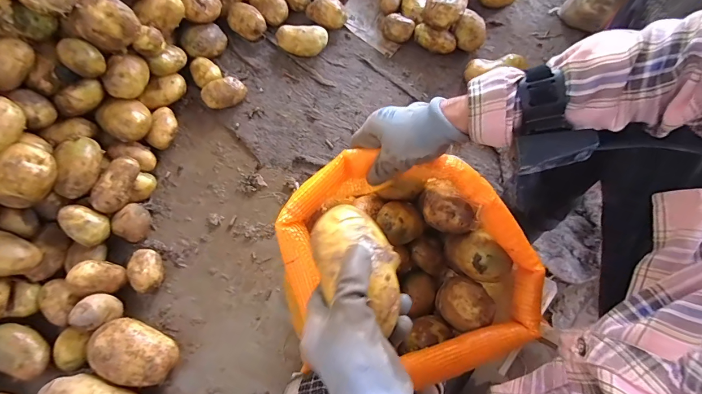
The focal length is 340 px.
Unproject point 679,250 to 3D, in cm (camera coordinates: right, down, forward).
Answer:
(29.2, 4.8, 30.7)

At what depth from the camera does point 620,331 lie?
27.2 cm

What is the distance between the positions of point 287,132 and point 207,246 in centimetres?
26.8

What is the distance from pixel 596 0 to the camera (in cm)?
71.0

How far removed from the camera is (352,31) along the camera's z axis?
78.9cm

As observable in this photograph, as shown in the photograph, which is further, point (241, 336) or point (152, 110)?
point (152, 110)

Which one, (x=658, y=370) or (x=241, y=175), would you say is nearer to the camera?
(x=658, y=370)

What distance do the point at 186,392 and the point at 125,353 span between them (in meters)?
0.115

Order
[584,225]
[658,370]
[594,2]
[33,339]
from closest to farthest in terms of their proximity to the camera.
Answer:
[658,370] → [33,339] → [584,225] → [594,2]

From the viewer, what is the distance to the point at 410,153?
37.1 centimetres

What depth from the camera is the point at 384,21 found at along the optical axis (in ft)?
2.540

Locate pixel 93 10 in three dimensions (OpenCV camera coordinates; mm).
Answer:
(-386, -280, 516)

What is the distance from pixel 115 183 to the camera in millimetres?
572

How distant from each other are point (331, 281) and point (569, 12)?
2.705 ft

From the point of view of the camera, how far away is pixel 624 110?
29.5cm

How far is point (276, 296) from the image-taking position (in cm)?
60.1

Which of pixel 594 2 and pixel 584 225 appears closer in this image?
pixel 584 225

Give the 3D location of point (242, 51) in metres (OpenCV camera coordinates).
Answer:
(-0.236, -0.319, 0.752)

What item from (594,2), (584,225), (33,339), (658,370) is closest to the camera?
(658,370)

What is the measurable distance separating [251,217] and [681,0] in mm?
634

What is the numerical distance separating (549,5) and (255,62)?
69.9cm

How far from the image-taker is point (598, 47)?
0.962 ft

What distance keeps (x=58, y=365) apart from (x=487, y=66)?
912 mm
